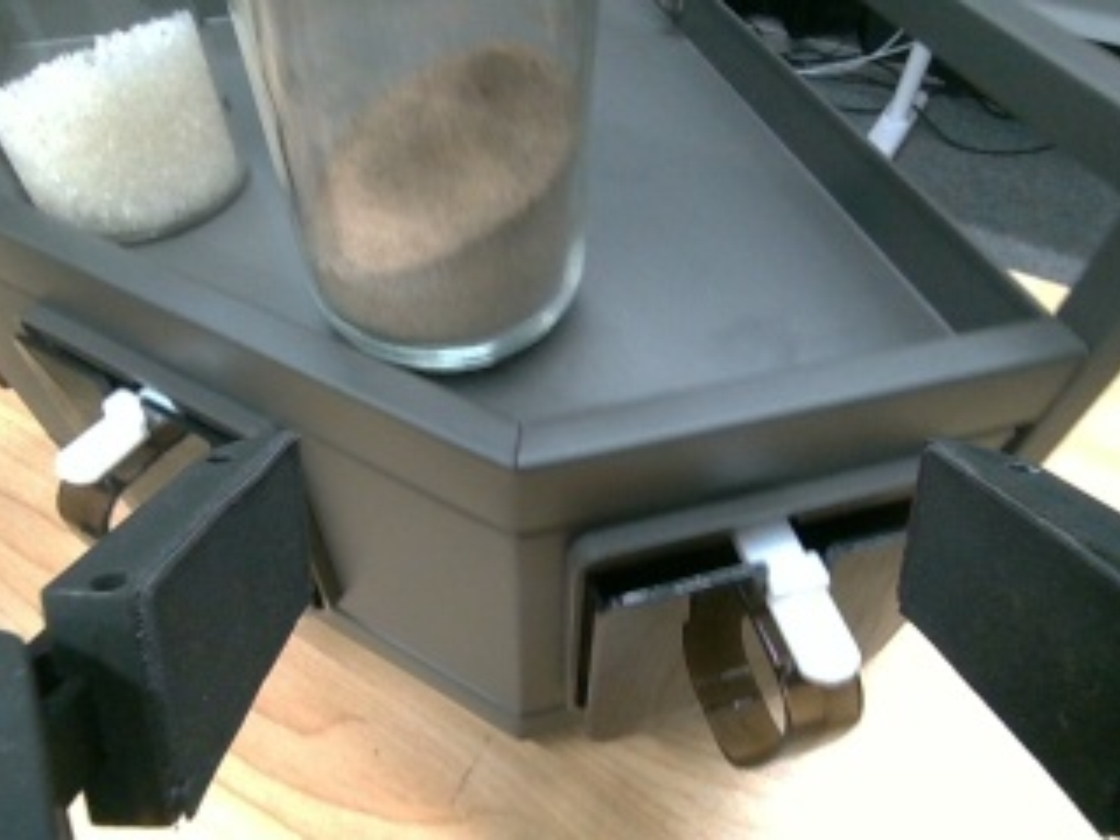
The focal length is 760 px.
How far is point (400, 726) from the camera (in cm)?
18.6
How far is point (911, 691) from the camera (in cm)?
19.0
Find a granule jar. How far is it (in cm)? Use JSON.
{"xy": [421, 96], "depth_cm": 13.0}
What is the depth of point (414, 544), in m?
0.14
